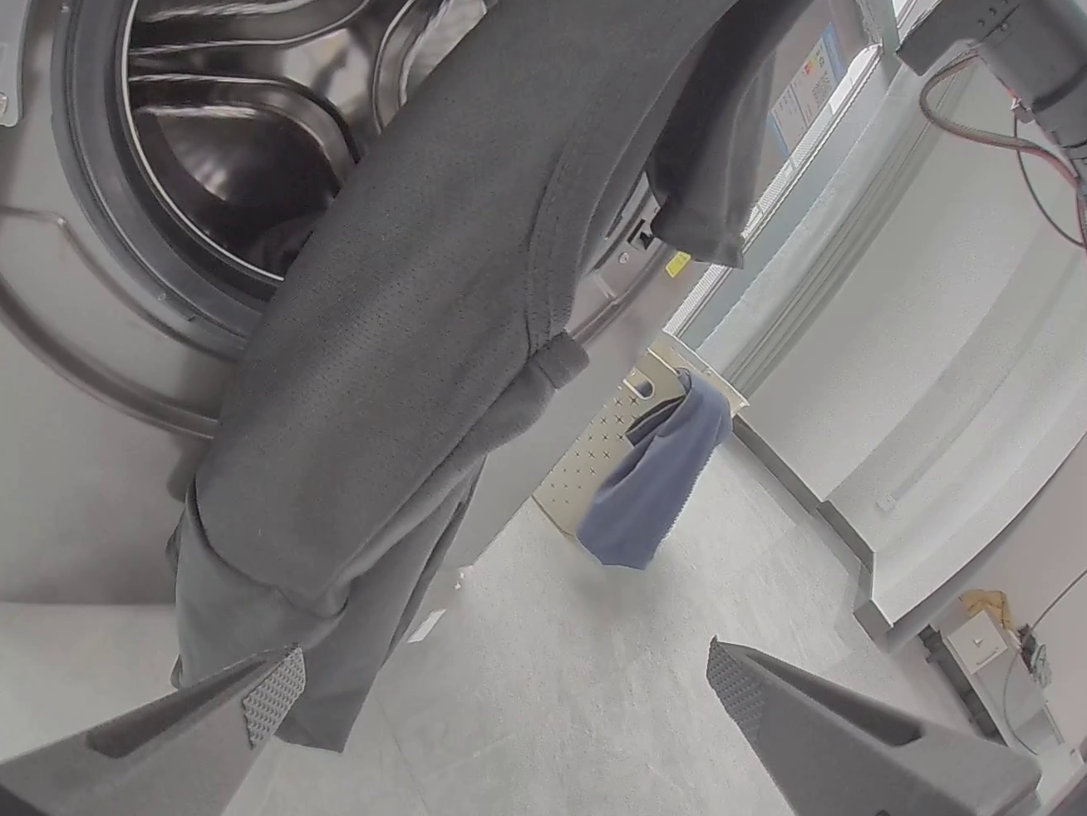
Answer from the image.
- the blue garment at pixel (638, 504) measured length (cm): 30.7
